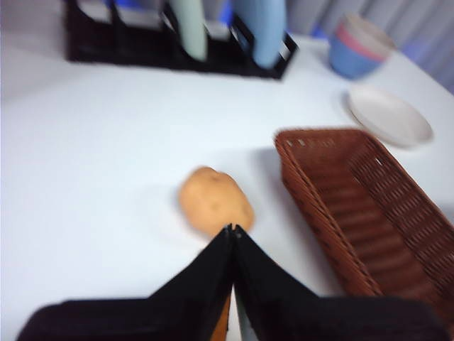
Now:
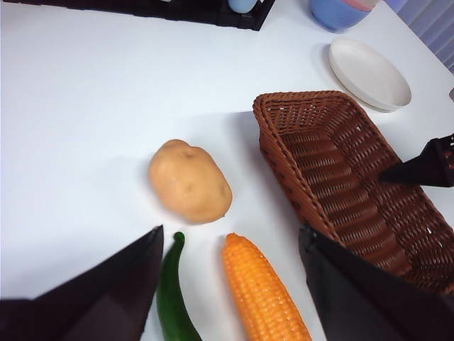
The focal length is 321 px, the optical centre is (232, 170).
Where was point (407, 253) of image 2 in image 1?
[435, 283]
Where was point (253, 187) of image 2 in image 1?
[275, 214]
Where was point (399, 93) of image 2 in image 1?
[420, 131]
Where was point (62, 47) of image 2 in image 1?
[111, 95]
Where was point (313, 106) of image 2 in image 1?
[331, 141]
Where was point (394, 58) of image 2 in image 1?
[415, 102]
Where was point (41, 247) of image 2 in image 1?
[83, 256]
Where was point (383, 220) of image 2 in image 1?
[408, 249]
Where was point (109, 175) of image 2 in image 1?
[145, 199]
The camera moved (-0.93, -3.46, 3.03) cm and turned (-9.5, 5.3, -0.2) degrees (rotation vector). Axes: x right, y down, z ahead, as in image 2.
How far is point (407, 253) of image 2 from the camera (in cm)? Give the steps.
In image 1: (435, 283)
Lens distortion: small
Without the rotation = (435, 283) rotated by (9.5, -5.3, 0.2) degrees = (388, 222)
Parallax in y = 222 - 253 = -31 px
Pixels from centre = 222 - 170 = 52 px
Depth = (focal length * move down - pixels from centre * move ahead) / parallax = (321 * (-3.46) - 52 * 3.03) / (-31) = (-1110.66 - 157.56) / (-31) = -1268.22 / (-31) = 40.9 cm
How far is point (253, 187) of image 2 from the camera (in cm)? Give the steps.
In image 1: (275, 214)
Lens distortion: small
Without the rotation = (275, 214) rotated by (9.5, -5.3, 0.2) degrees = (245, 160)
Parallax in y = 160 - 187 = -27 px
Pixels from centre = 160 - 170 = -10 px
Depth = (focal length * move down - pixels from centre * move ahead) / parallax = (321 * (-3.46) - (-10) * 3.03) / (-27) = (-1110.66 - (-30.3)) / (-27) = -1080.36 / (-27) = 40.0 cm
